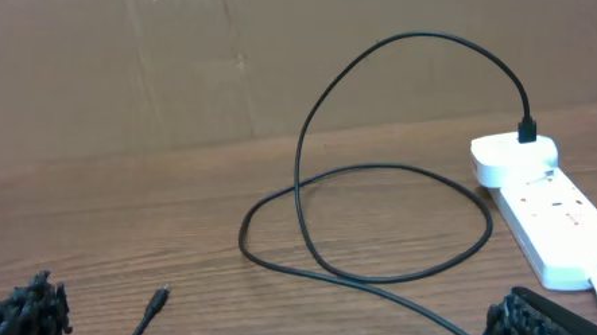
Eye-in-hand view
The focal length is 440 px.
remaining gripper advance to the strip near (x=550, y=210):
229 millimeters
the strip near (x=550, y=210) horizontal side vs hand:
right
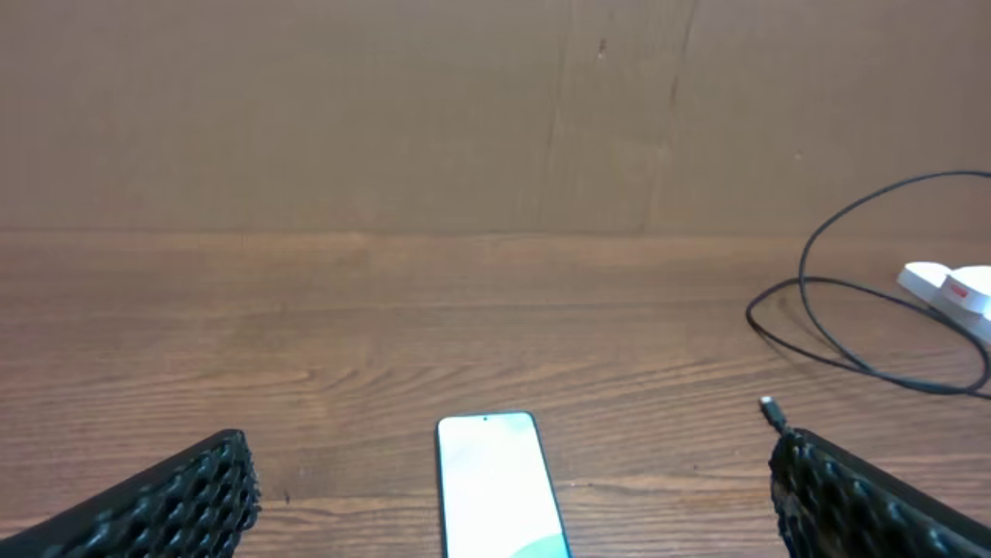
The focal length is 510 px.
remaining gripper advance to the phone near (x=496, y=489):
171 millimeters
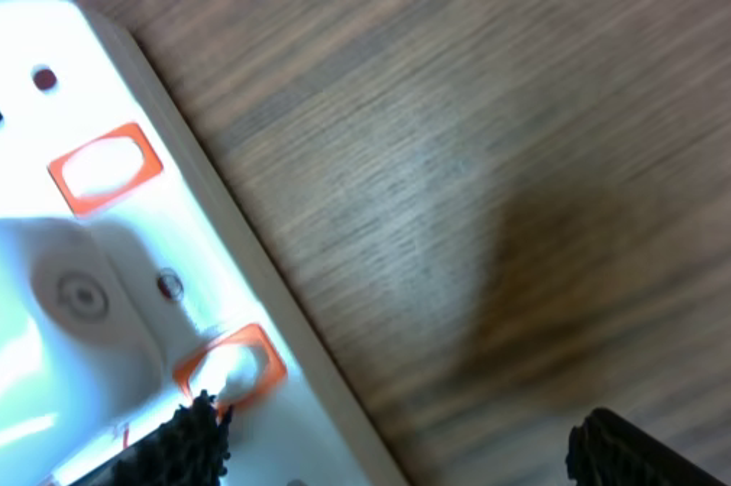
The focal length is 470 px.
remaining gripper advance to the orange-framed switch near (x=227, y=368):
13 millimeters
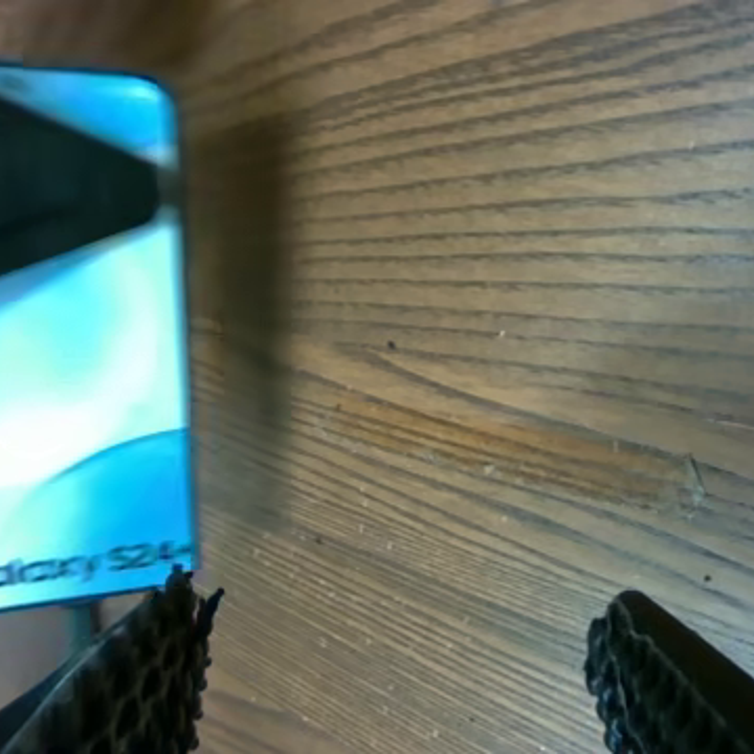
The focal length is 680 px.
remaining gripper advance to the phone near (x=49, y=419):
100 millimeters
